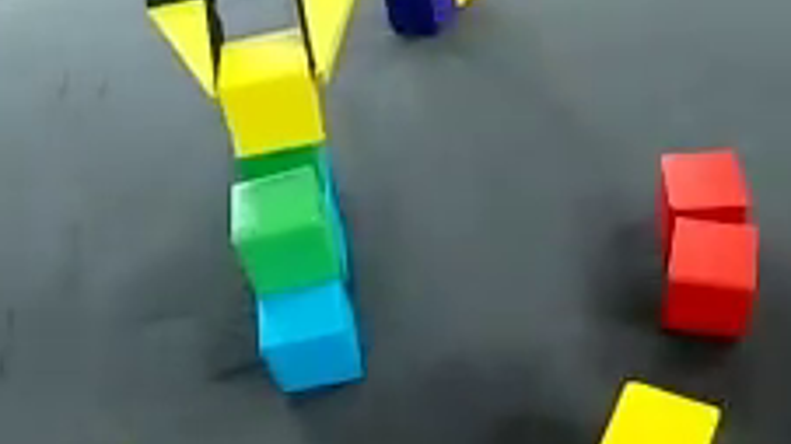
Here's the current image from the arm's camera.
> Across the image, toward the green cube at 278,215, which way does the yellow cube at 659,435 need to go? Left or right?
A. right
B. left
B. left
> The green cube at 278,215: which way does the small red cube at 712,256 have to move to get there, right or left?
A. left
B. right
A. left
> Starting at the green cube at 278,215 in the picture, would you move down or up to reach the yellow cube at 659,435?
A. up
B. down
B. down
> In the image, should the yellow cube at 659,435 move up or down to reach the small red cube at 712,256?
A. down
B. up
B. up
